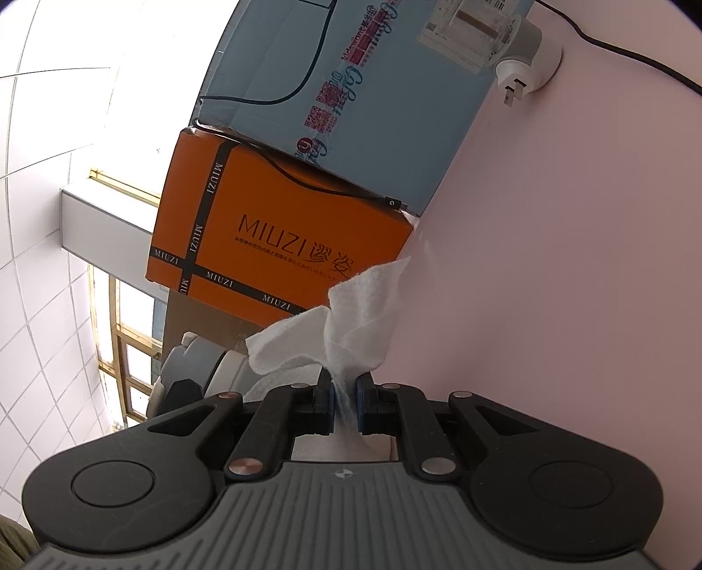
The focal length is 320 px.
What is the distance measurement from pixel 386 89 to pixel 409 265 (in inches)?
7.32

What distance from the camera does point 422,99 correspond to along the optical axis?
28.8 centimetres

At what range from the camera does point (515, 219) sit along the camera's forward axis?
17.2 centimetres

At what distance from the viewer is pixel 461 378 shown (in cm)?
16.7

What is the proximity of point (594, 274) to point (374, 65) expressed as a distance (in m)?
0.292

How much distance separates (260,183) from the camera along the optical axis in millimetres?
335

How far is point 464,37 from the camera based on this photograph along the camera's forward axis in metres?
0.247

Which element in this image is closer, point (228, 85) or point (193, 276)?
point (228, 85)

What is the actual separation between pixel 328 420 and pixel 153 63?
3.090 metres

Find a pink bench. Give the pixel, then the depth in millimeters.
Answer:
(571,263), 117 millimeters

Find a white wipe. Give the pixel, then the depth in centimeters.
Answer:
(342, 316), 12.7 centimeters

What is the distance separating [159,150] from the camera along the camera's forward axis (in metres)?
2.786

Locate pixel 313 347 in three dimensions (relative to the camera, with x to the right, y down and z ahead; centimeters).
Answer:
(-1.1, 2.1, 12.8)

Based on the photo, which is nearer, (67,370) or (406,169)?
(406,169)

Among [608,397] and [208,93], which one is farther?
[208,93]

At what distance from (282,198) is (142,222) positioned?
1.966 m

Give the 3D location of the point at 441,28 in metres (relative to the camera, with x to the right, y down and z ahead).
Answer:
(0.105, -0.277, 0.246)

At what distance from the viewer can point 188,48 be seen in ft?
7.191

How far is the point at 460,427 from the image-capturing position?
0.251ft
